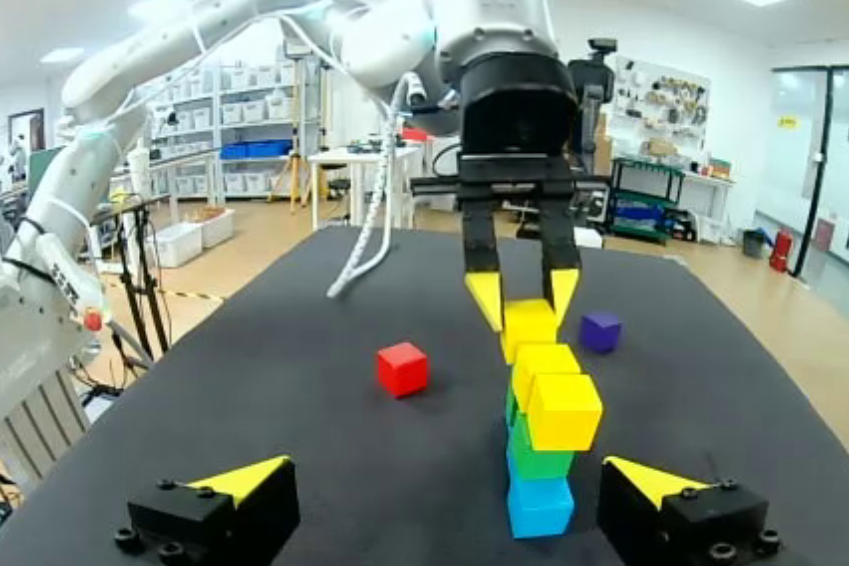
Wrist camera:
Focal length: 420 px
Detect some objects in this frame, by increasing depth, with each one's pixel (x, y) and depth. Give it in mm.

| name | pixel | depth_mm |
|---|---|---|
| blue cube | [545, 507] | 208 |
| green cube | [531, 465] | 216 |
| red cube | [403, 369] | 323 |
| purple cube | [600, 331] | 405 |
| white storage bin | [178, 244] | 2464 |
| white storage bin | [218, 230] | 2918 |
| glass door | [786, 88] | 3215 |
| red fire extinguisher | [778, 258] | 3550 |

